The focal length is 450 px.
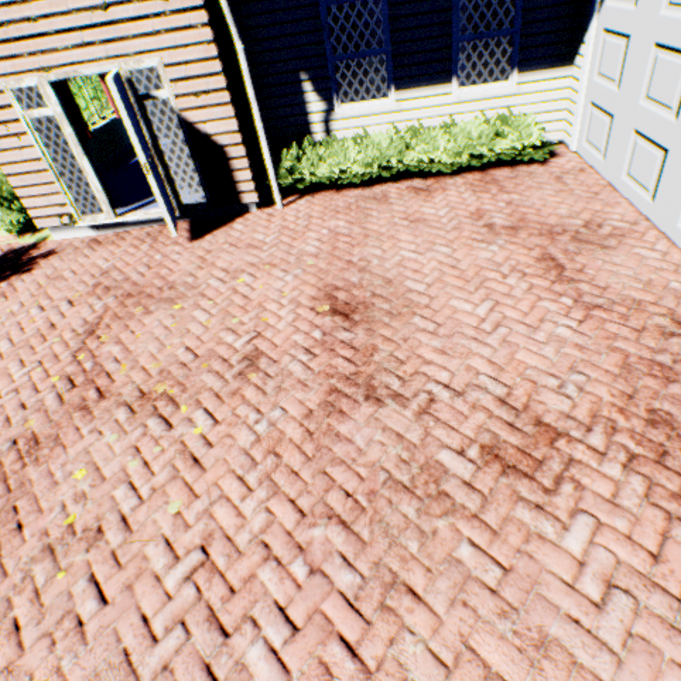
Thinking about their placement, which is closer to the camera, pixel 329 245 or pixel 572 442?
pixel 572 442

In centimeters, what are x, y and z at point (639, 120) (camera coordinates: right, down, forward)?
(371, -273, 546)

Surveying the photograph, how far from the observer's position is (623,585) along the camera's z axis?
8.57ft

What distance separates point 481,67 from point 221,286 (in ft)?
18.9

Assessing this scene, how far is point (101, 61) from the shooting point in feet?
21.5

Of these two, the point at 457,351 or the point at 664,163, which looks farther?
the point at 664,163

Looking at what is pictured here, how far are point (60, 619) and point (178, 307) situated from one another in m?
3.64

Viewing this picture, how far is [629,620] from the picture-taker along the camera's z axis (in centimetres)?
248

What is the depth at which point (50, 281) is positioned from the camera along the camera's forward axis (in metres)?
7.27

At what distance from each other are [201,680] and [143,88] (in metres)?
14.6

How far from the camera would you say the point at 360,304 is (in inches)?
207

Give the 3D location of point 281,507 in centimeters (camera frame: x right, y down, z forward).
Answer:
(-43, 125, 342)

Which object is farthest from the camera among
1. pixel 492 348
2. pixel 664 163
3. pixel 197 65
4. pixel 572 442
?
pixel 197 65

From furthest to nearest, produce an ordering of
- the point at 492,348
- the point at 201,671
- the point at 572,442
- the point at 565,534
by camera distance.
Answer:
the point at 492,348, the point at 572,442, the point at 565,534, the point at 201,671

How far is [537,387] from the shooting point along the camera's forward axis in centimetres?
385

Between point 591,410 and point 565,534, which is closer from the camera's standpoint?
point 565,534

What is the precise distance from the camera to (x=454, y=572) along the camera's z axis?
2.84 metres

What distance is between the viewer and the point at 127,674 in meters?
2.76

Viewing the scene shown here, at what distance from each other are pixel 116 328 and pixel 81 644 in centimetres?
372

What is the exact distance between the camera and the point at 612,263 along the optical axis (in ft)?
16.5

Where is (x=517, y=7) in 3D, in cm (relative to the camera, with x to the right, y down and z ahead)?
(269, -503, 670)

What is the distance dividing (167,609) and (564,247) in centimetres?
540

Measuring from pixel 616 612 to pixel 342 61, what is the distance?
7.93 metres
